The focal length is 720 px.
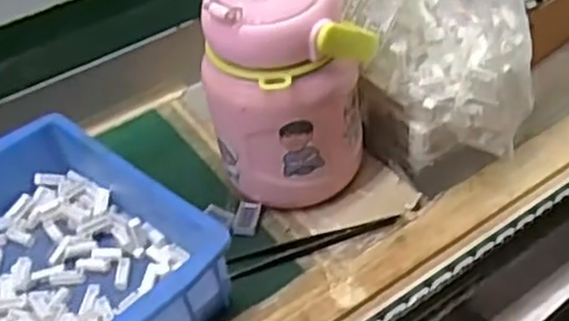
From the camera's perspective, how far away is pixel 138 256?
483 millimetres

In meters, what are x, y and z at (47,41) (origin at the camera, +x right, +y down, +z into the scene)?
(-0.675, -0.346, 2.175)

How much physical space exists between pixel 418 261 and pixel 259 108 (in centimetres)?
14.1

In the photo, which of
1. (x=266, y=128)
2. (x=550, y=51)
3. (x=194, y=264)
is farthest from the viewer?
(x=550, y=51)

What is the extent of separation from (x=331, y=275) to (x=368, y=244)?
0.034 m

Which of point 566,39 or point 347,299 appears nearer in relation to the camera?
point 347,299

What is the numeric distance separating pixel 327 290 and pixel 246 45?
6.21 inches

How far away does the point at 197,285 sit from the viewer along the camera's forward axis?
1.361 feet

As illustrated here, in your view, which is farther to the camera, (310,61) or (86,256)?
(86,256)

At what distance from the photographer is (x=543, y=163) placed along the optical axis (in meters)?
0.499

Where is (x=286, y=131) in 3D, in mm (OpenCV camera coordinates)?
(2, -18, 451)

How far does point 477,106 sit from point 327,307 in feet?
0.539

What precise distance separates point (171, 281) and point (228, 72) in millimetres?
127

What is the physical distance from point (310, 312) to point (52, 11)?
6.278 ft

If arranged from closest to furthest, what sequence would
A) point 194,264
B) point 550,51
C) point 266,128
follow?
point 194,264
point 266,128
point 550,51

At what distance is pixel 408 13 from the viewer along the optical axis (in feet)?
1.653

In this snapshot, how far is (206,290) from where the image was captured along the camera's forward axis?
42.5cm

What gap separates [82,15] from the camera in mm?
2210

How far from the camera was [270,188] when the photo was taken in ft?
1.601

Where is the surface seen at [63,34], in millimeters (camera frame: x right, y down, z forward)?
(-634, -368, 2185)

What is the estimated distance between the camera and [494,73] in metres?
0.440

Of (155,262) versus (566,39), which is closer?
(155,262)

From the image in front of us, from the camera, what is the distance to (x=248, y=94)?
43.9 cm
